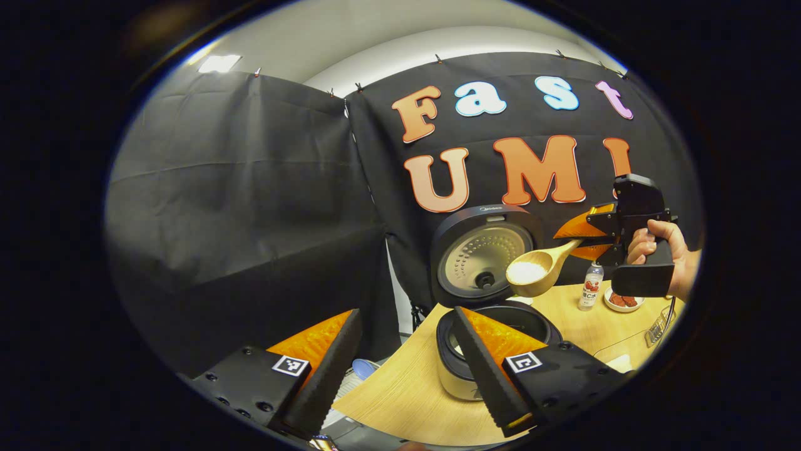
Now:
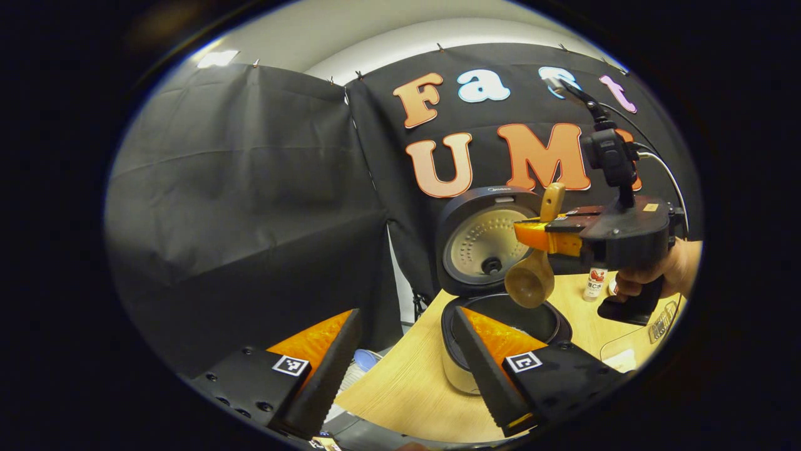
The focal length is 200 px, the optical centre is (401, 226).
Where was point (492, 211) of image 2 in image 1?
[485, 229]
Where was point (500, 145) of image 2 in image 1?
[496, 160]
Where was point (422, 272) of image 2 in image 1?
[420, 284]
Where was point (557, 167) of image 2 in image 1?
[553, 180]
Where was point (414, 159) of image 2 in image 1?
[412, 174]
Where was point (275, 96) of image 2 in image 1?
[276, 108]
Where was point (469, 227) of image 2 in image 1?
[462, 244]
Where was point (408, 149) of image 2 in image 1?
[406, 164]
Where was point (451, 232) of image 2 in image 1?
[446, 249]
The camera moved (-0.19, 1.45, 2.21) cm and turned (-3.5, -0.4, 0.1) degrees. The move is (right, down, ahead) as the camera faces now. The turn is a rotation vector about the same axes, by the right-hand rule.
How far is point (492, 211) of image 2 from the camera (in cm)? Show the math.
In image 1: (485, 229)
Lens distortion: small
With the camera's turn undone = (485, 229) rotated by (3.5, 0.4, -0.1) degrees = (487, 217)
Disparity in y = 217 - 211 = 6 px, too small to triangulate
Depth: about 29.9 cm
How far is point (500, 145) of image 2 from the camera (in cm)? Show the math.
In image 1: (496, 160)
Lens distortion: too large to triangulate
Depth: about 67.1 cm
